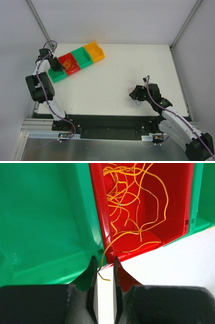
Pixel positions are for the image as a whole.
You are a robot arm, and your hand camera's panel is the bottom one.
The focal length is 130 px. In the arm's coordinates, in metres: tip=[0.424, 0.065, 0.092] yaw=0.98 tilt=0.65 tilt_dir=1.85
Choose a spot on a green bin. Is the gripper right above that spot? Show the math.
Green bin: pixel (40, 213)
Spot straight below the gripper: (106, 260)
Offset right in the image ≈ -0.058 m
Offset up in the image ≈ 0.048 m
Image right, in the arm's axes = (cos(yaw), sin(yaw)) = (cos(0.98), sin(0.98)) = (0.557, 0.830)
Image up, in the arm's axes = (-sin(yaw), cos(yaw)) = (-0.830, 0.557)
Move = offset right × image right + offset up × image up = -0.058 × (0.557, 0.830) + 0.048 × (-0.830, 0.557) = (-0.072, -0.021) m
Target = tip + move = (0.424, 0.065) + (-0.072, -0.021) = (0.352, 0.044) m
Length of the move = √((-0.072)² + (-0.021)²) = 0.075 m
Lined up (within 0.02 m)? 0.075 ≥ 0.02, so no
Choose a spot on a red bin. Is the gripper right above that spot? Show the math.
Red bin: pixel (178, 203)
Spot straight below the gripper: (106, 260)
Offset right in the image ≈ 0.098 m
Offset up in the image ≈ 0.059 m
Image right, in the arm's axes = (cos(yaw), sin(yaw)) = (cos(0.98), sin(0.98)) = (0.557, 0.830)
Image up, in the arm's axes = (-sin(yaw), cos(yaw)) = (-0.830, 0.557)
Move = offset right × image right + offset up × image up = 0.098 × (0.557, 0.830) + 0.059 × (-0.830, 0.557) = (0.006, 0.114) m
Target = tip + move = (0.424, 0.065) + (0.006, 0.114) = (0.430, 0.179) m
Length of the move = √(0.006² + 0.114²) = 0.114 m
Lined up (within 0.02 m)? 0.114 ≥ 0.02, so no
